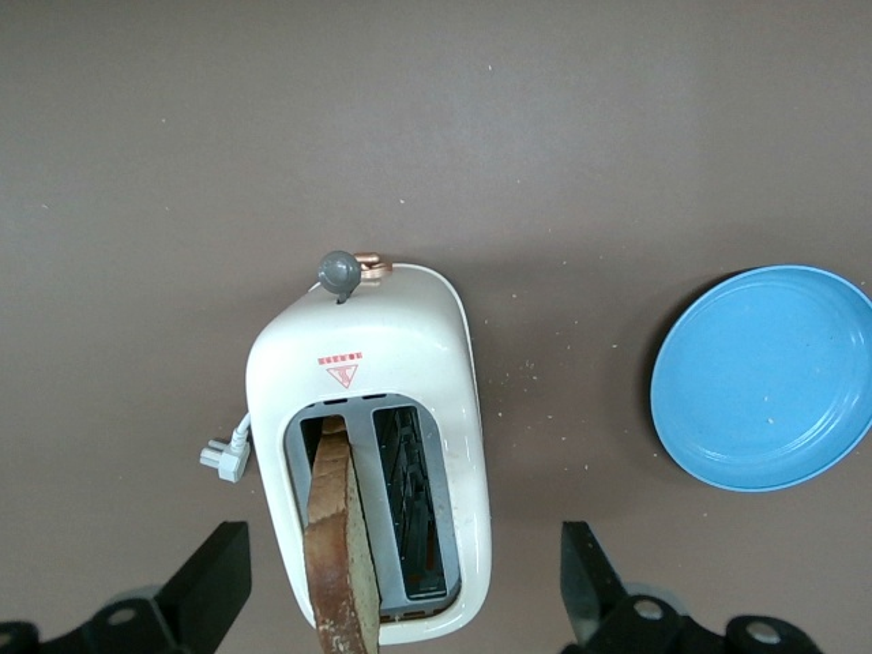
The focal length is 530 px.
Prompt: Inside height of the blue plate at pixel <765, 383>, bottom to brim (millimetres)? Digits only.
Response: 16

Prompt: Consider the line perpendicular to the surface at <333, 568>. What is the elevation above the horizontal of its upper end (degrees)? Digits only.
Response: 54

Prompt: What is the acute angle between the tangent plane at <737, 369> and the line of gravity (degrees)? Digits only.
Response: 89

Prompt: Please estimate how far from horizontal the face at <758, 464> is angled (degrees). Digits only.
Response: 24

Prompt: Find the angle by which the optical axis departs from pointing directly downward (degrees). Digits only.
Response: 13

